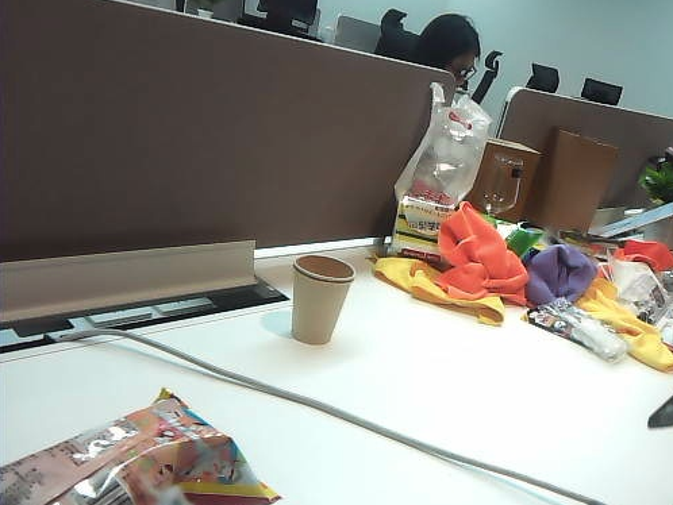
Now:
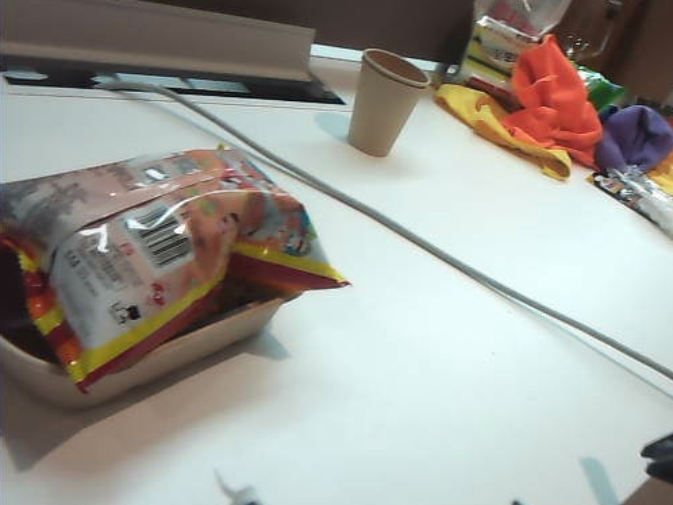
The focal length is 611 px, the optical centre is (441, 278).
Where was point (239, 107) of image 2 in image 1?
[191, 327]
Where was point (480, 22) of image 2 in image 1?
[402, 202]
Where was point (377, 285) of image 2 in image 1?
[322, 477]
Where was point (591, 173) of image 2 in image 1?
[525, 311]
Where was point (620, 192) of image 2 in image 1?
[554, 325]
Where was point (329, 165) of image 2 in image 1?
[274, 365]
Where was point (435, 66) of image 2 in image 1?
[372, 241]
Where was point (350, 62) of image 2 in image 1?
[292, 257]
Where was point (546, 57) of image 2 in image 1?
[464, 221]
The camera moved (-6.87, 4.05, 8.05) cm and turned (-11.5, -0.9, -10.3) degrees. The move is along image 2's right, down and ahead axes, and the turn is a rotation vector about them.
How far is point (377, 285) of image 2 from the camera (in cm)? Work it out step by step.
Same point in image 1: (322, 477)
Lens distortion: small
Without the rotation = (322, 477) rotated by (11.5, 0.9, 10.3) degrees = (315, 326)
Parallax in x = 315 - 377 = -62 px
Pixels from centre = 315 - 441 = -126 px
Depth = (focal length · move right - pixels from centre · move ahead) / parallax = (611 · (-6.87) - (-126) · 8.05) / (-62) = (-4197.57 - (-1014.3)) / (-62) = -3183.27 / (-62) = 51.3 cm
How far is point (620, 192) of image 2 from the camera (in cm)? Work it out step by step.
Same point in image 1: (554, 325)
Lens distortion: small
Without the rotation = (554, 325) rotated by (11.5, 0.9, 10.3) degrees = (565, 223)
Parallax in x = 565 - 620 = -55 px
Pixels from centre = 565 - 441 = 124 px
Depth = (focal length · move right - pixels from centre · move ahead) / parallax = (611 · (-6.87) - 124 · 8.05) / (-55) = (-4197.57 - 998.2) / (-55) = -5195.77 / (-55) = 94.5 cm
